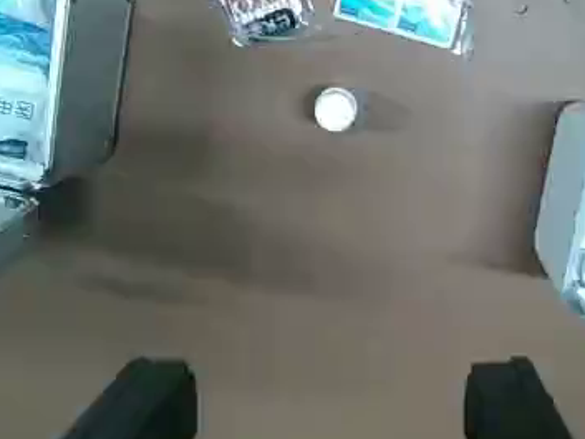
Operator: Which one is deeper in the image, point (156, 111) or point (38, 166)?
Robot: point (156, 111)
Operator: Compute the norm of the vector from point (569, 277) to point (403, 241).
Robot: approximately 16.5 cm
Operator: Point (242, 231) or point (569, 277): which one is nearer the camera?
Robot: point (569, 277)
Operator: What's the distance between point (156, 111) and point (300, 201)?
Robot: approximately 14.5 cm
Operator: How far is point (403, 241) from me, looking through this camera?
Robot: approximately 56.8 cm
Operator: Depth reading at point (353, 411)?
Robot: approximately 62.8 cm
